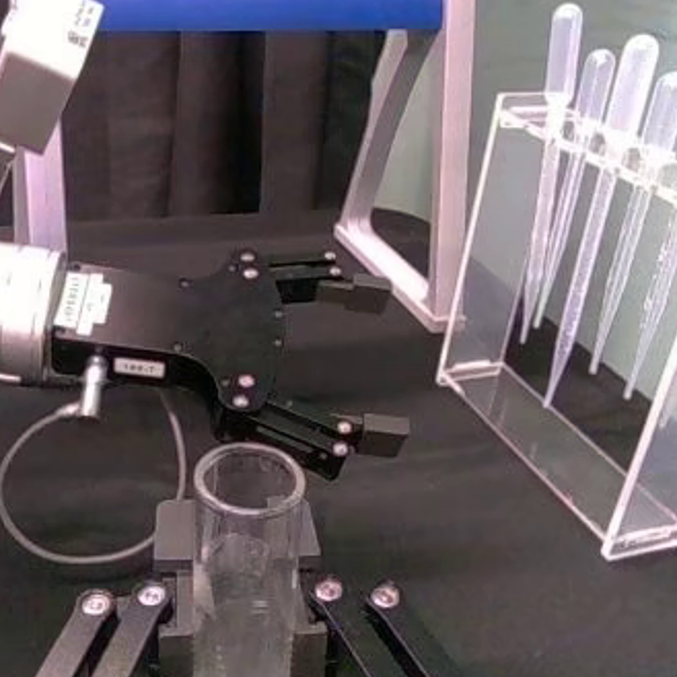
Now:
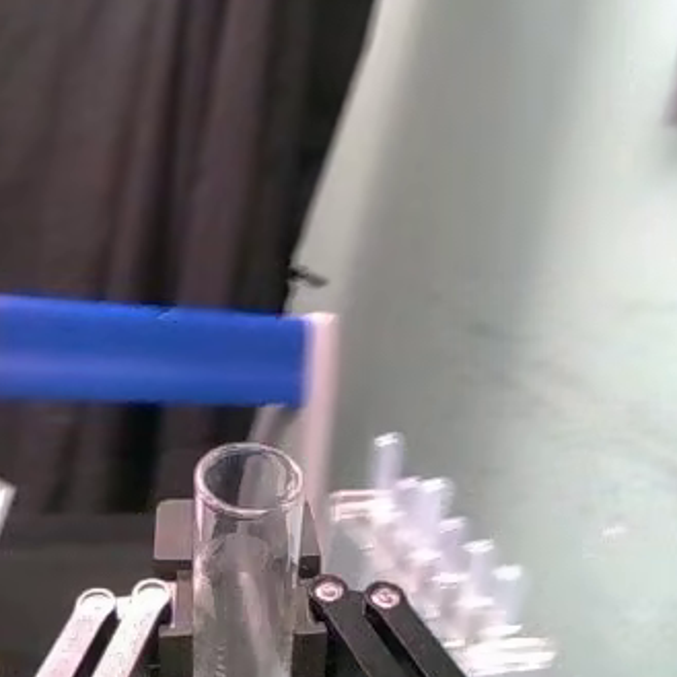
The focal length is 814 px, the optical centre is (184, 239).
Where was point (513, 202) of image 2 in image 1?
out of view
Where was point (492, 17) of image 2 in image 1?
out of view
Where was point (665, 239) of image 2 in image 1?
out of view
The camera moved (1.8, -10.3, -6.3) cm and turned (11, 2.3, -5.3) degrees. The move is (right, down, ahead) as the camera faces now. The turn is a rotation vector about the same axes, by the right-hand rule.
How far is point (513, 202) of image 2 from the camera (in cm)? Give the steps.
In image 1: out of view, so can't triangulate
Depth ≈ 102.6 cm
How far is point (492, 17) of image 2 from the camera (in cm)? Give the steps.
In image 1: out of view, so can't triangulate
Depth ≈ 109.6 cm
